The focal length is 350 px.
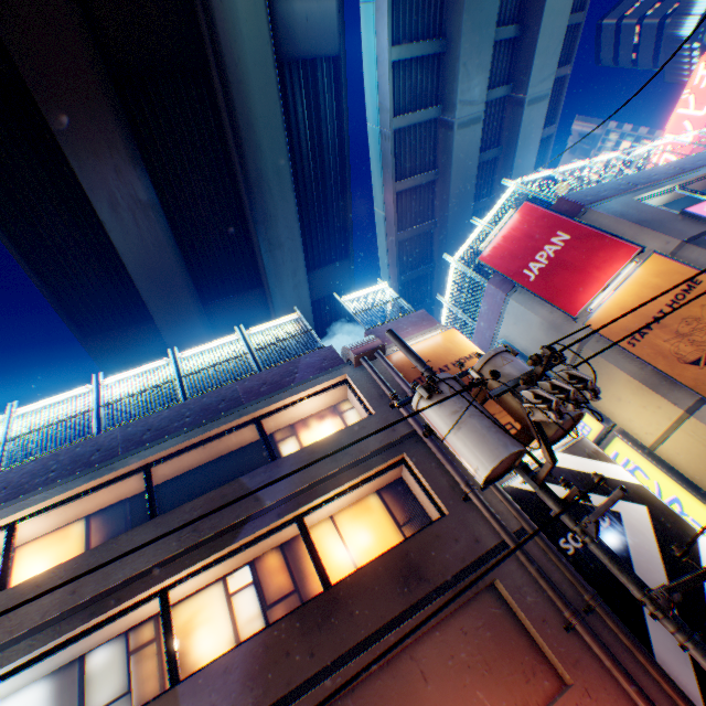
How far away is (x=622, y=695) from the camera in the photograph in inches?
213

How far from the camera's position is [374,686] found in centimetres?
578

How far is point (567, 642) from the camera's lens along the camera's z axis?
19.3ft

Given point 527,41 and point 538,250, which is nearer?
point 538,250

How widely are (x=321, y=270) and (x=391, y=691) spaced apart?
22.5m

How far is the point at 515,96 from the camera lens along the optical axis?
2208 cm

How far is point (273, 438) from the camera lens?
10.2 m

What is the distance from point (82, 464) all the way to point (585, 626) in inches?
429

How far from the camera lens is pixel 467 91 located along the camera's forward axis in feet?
63.8

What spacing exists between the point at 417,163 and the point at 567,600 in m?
23.2

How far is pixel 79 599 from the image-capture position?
6.57 metres

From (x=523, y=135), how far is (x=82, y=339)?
98.5 feet

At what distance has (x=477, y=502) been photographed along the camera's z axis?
7273 mm

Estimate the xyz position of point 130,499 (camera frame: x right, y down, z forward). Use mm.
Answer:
(-5682, 3736, 9023)

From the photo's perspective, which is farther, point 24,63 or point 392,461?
point 24,63

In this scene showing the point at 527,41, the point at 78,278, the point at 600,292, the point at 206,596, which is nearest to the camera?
the point at 206,596

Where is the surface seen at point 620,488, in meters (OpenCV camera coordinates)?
(3.13, 1.58, 4.14)

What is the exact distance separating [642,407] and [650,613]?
7.47 m

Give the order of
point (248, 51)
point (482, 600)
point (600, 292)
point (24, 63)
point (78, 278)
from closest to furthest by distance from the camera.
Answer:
point (482, 600)
point (600, 292)
point (24, 63)
point (248, 51)
point (78, 278)

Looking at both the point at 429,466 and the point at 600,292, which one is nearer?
the point at 429,466

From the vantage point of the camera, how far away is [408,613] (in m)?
6.23

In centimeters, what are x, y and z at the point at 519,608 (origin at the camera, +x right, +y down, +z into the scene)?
(293, 451, 624)

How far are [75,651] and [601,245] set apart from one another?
1648cm
